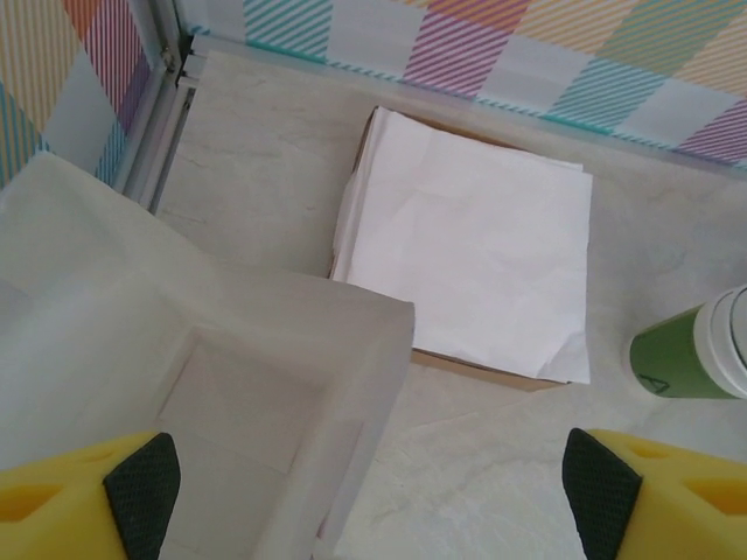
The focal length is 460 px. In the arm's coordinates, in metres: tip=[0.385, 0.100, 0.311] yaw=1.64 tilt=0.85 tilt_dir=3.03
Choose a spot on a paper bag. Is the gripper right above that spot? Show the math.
Paper bag: at (234, 385)
Where the gripper would land: (295, 460)
Offset right in the picture ≈ -0.051 m
Offset up in the picture ≈ 0.057 m
Picture right, in the arm's axes = (cos(yaw), sin(yaw)) = (cos(1.64), sin(1.64)) = (-0.069, 0.998)
Picture up, in the arm's axes = (-sin(yaw), cos(yaw)) = (-0.998, -0.069)
Move = offset right × picture right + offset up × picture up = -0.051 × (-0.069, 0.998) + 0.057 × (-0.998, -0.069) = (-0.053, -0.055) m
Goal = tip + move = (0.385, 0.100) + (-0.053, -0.055) = (0.332, 0.045) m
Length of the move = √((-0.053)² + (-0.055)²) = 0.076 m
Lined up (within 0.02 m)? 0.076 ≥ 0.02, so no
